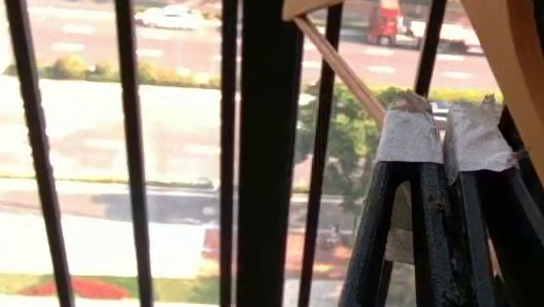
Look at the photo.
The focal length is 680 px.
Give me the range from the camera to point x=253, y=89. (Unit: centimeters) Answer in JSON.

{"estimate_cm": 87.7}

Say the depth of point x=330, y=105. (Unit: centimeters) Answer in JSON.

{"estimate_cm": 88.4}

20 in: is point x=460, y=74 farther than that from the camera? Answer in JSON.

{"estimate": true}

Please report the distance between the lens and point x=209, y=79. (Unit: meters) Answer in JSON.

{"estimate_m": 0.905}

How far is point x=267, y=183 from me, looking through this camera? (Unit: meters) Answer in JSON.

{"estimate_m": 0.967}

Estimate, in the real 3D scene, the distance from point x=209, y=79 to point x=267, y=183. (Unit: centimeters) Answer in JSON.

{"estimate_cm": 16.8}

